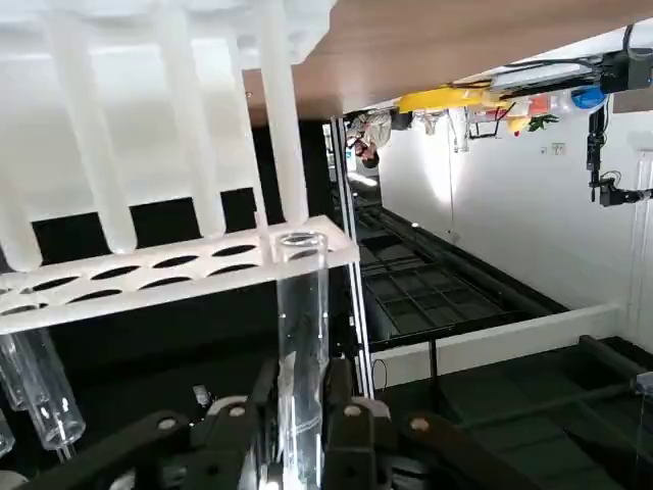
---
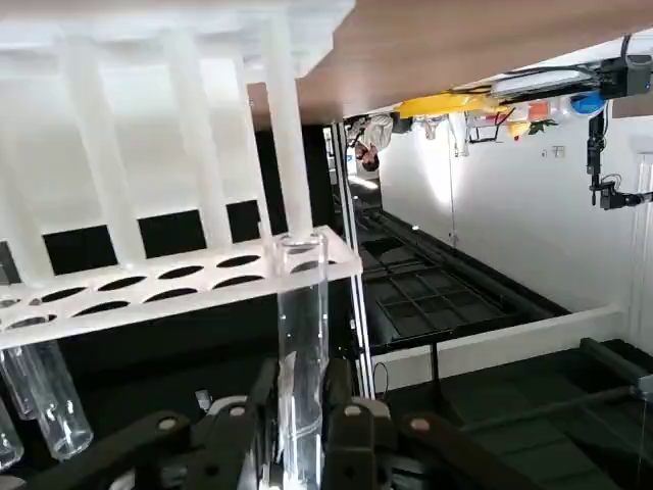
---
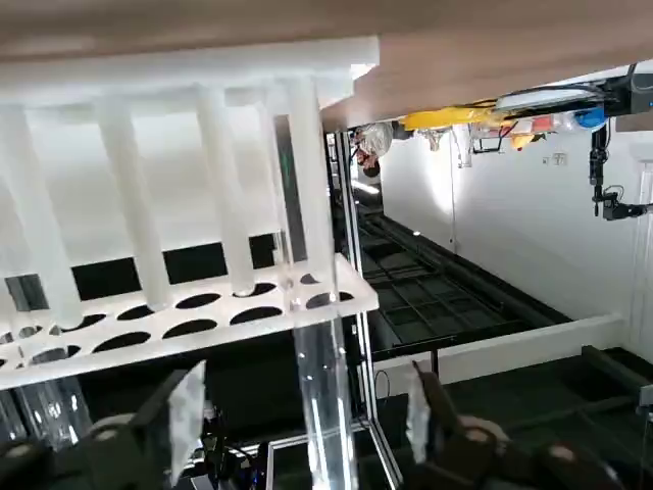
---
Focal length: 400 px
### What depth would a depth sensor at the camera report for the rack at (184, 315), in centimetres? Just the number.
17.9

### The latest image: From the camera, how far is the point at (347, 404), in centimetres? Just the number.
16.1

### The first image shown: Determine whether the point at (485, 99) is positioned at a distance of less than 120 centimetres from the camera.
Yep.

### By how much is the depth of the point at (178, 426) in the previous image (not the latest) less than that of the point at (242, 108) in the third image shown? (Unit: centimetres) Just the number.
5.6

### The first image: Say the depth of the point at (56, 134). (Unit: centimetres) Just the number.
15.1

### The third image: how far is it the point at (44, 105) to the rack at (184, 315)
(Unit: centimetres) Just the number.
9.9

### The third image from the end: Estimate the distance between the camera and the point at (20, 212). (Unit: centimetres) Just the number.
12.2

